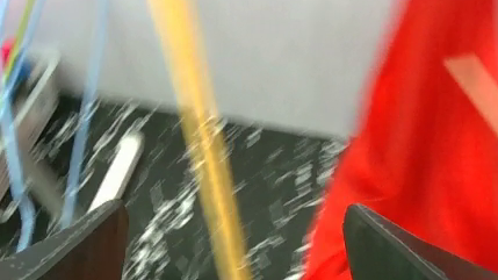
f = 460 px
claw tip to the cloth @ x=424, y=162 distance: 301 millimeters
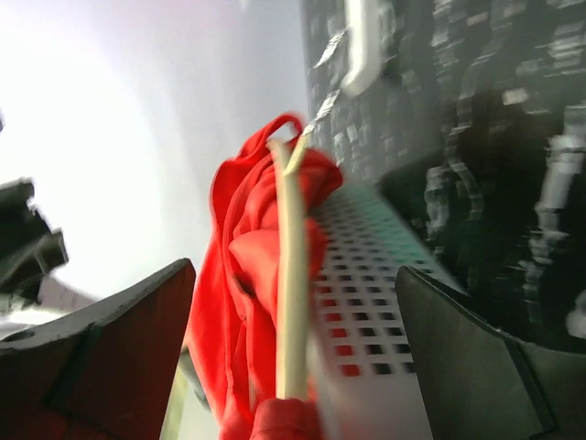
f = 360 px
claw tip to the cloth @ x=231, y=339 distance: 142 millimeters
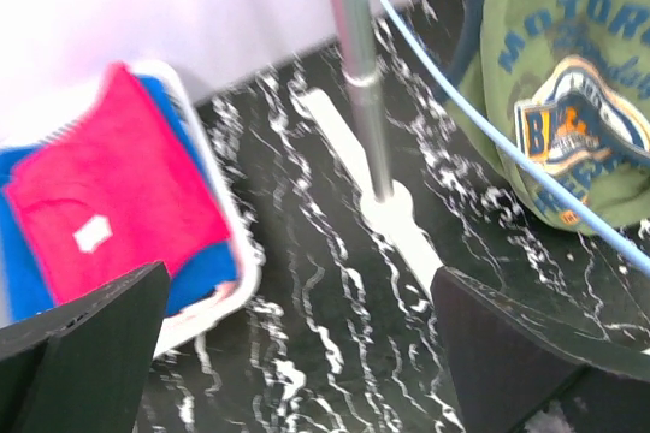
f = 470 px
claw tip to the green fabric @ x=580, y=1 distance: 347 millimeters
